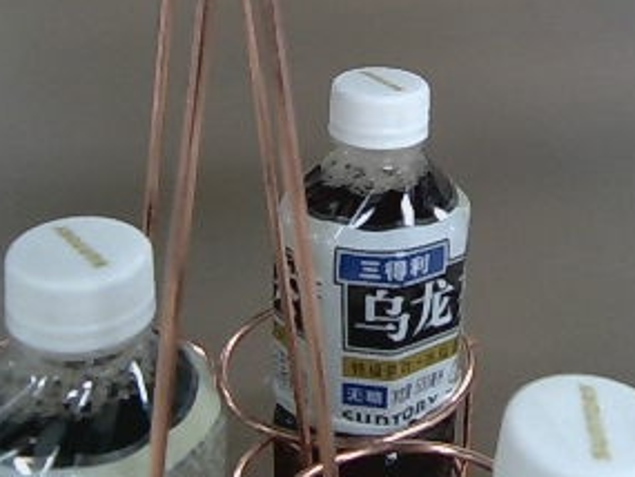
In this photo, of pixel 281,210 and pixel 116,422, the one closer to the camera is pixel 116,422.
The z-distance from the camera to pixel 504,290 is 0.583 meters.
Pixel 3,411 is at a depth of 0.233 meters.
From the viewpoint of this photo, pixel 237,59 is 0.897 meters away.
